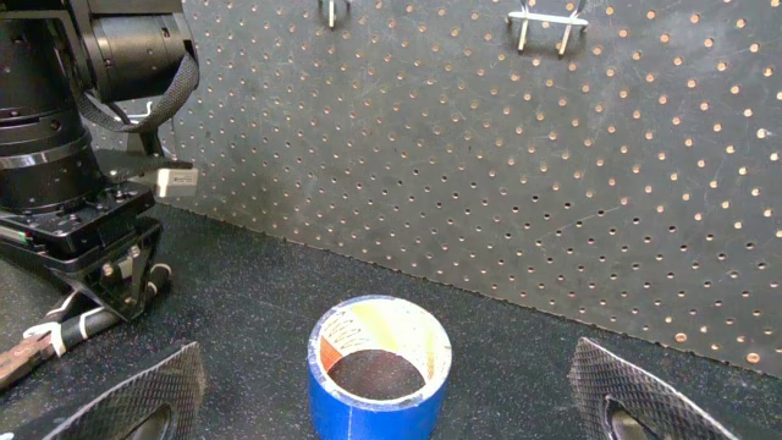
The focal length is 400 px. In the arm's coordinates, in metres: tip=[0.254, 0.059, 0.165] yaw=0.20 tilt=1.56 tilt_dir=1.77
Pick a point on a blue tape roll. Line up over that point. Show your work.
Blue tape roll: at (375, 366)
Where the gripper would land: below the picture
Gap right in the picture: about 0.005 m
Gap up in the picture: about 0.136 m
Picture right, in the arm's axes = (cos(yaw), sin(yaw)) = (cos(0.20), sin(0.20)) = (0.980, 0.199)
Picture up, in the arm's axes = (-sin(yaw), cos(yaw)) = (-0.199, 0.980)
Move = gap right * picture right + gap up * picture up = 0.005 * (0.980, 0.199) + 0.136 * (-0.199, 0.980) = (-0.022, 0.134) m
Goal = tip + move = (0.254, 0.059) + (-0.022, 0.134) = (0.232, 0.193) m
Distance to move = sqrt((-0.022)^2 + 0.134^2) = 0.136 m
Already lined up (within 0.02 m)? 0.136 >= 0.02, so no
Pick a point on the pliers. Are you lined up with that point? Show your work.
Pliers: at (36, 342)
Where the gripper would land: below the picture
Gap right in the picture: about -0.227 m
Gap up in the picture: about 0.120 m
Picture right, in the arm's axes = (cos(yaw), sin(yaw)) = (cos(0.20), sin(0.20)) = (0.980, 0.199)
Picture up, in the arm's axes = (-sin(yaw), cos(yaw)) = (-0.199, 0.980)
Move = gap right * picture right + gap up * picture up = -0.227 * (0.980, 0.199) + 0.120 * (-0.199, 0.980) = (-0.246, 0.072) m
Goal = tip + move = (0.254, 0.059) + (-0.246, 0.072) = (0.008, 0.131) m
Distance to move = sqrt((-0.246)^2 + 0.072^2) = 0.256 m
Lined up (within 0.02 m)? 0.256 >= 0.02, so no
